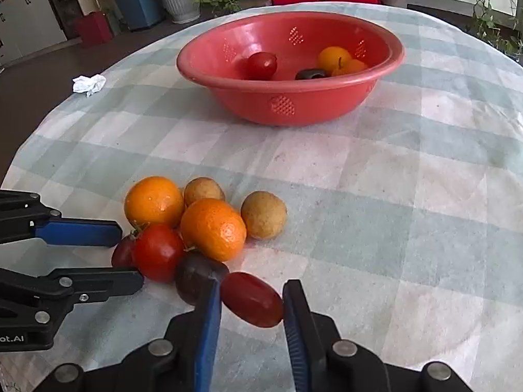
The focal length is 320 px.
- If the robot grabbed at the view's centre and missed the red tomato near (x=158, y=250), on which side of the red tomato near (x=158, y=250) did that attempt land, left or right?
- right
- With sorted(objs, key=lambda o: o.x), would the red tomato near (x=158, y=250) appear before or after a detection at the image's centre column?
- before
